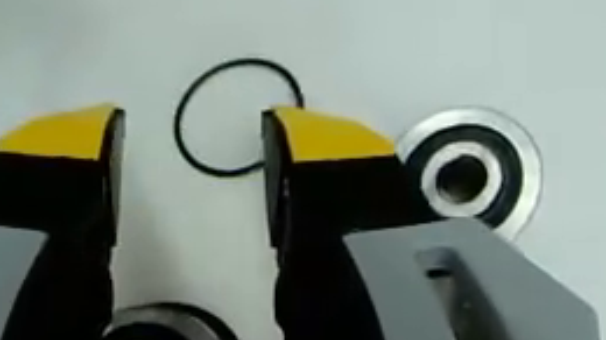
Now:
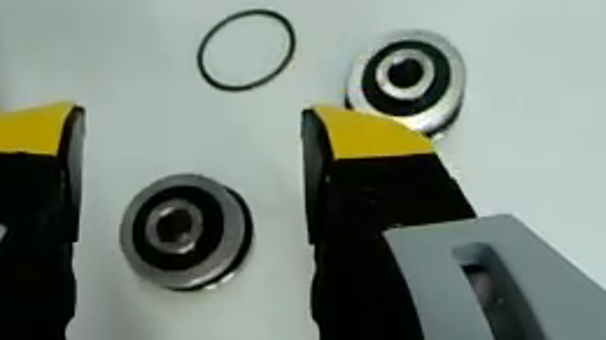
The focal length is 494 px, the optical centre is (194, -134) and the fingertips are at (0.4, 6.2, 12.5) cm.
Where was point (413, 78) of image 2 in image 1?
[476, 185]
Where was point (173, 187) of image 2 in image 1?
[138, 323]
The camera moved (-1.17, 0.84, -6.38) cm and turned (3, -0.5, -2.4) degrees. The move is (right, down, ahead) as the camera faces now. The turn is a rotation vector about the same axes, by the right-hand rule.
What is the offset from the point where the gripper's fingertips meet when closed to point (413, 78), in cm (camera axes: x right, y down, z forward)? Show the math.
Same point in image 1: (476, 185)
Lens distortion: too large to triangulate
Depth ≈ 14.2 cm
Right of the camera ≈ 7.3 cm
Down from the camera ≈ 7.0 cm
From the fingertips = (right, down, depth) - fingertips = (7.3, 7.0, 14.2) - (0.4, 6.2, 12.5) = (6.9, 0.8, 1.7) cm
Between the fingers? no
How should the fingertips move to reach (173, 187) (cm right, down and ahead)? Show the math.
Same point in image 1: (138, 323)
Lens distortion: too large to triangulate
Depth ≈ 14.0 cm
Right of the camera ≈ -0.7 cm
Down from the camera ≈ 10.7 cm
From the fingertips = (right, down, depth) - fingertips = (-0.7, 10.7, 14.0) - (0.4, 6.2, 12.5) = (-1.1, 4.5, 1.5) cm
Between the fingers? no
